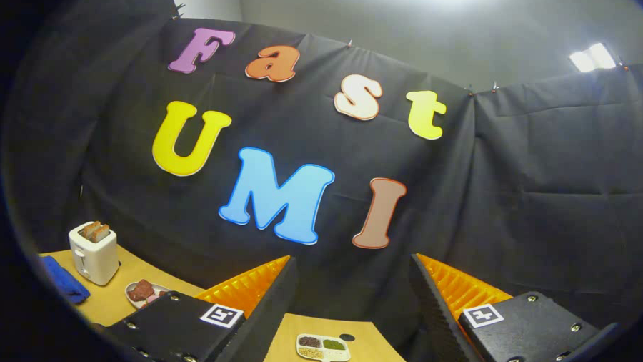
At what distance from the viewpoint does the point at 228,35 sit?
82.0 cm

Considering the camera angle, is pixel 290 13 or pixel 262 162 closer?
pixel 262 162

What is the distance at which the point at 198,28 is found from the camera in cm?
80.7

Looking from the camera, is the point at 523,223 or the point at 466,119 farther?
the point at 466,119

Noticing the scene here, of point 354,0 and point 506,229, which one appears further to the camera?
point 354,0

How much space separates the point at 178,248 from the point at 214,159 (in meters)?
0.403

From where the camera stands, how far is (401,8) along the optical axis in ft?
3.459

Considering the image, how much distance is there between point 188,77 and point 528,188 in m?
1.373

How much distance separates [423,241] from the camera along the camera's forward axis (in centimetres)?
79.2

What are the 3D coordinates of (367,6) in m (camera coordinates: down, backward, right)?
(-1.344, -1.138, 0.252)

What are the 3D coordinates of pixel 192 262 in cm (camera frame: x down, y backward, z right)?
(34.3, -72.2, -48.5)

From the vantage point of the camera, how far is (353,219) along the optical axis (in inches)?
31.41

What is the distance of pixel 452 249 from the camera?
2.517ft

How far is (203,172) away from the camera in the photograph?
761 mm

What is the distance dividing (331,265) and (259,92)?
76.3 centimetres

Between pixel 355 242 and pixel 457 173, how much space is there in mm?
505

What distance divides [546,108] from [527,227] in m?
0.514

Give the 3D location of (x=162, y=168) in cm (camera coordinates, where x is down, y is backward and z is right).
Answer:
(-4.1, -74.2, -61.1)

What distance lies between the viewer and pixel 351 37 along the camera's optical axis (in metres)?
1.365

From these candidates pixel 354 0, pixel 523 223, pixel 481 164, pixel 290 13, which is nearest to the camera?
pixel 523 223

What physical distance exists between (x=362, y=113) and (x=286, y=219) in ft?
1.716

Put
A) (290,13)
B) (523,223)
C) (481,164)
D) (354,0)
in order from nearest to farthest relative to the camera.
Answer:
(523,223)
(481,164)
(354,0)
(290,13)

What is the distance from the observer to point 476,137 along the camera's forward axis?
0.832 metres
